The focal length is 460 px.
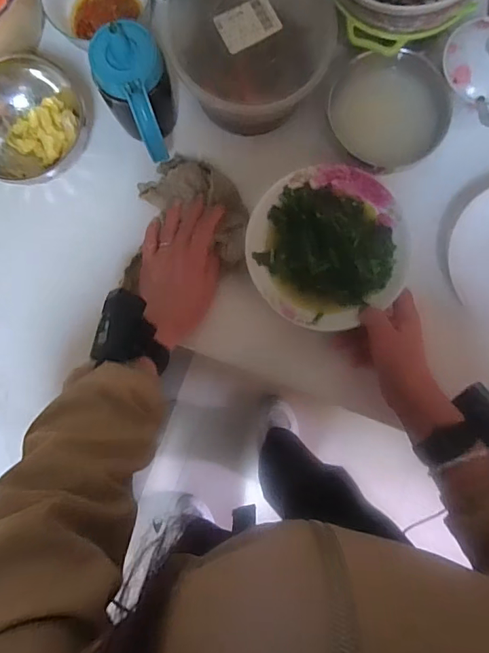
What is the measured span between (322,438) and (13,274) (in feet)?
3.25

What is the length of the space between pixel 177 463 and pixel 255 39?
1.13 m

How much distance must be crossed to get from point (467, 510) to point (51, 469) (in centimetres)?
33.8

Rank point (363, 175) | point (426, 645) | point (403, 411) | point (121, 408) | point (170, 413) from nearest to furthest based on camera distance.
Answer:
point (426, 645) < point (121, 408) < point (403, 411) < point (363, 175) < point (170, 413)

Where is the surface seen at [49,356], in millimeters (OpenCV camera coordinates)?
(-231, 35, 547)

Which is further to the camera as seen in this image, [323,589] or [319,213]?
[319,213]

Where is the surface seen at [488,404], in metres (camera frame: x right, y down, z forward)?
(0.236, 0.075, 0.445)

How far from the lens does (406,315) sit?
0.48 m

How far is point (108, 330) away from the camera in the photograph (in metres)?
0.41

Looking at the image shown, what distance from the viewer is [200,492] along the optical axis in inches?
52.90

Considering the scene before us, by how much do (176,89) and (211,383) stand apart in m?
0.88

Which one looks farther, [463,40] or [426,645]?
[463,40]

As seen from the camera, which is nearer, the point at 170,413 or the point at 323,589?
the point at 323,589

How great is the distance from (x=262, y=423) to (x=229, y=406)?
10.9 centimetres

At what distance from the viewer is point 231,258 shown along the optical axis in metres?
0.50

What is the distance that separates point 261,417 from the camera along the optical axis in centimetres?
134.8

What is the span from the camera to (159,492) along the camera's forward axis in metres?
1.32

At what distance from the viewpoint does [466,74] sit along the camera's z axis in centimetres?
47.5

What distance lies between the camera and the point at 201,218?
1.671 feet

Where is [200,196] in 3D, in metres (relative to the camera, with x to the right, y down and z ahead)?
(-0.051, -0.147, 0.525)

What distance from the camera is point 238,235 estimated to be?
50.0cm

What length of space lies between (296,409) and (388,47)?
100.0 cm

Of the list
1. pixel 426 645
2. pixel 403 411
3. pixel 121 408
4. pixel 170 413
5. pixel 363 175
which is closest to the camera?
pixel 426 645
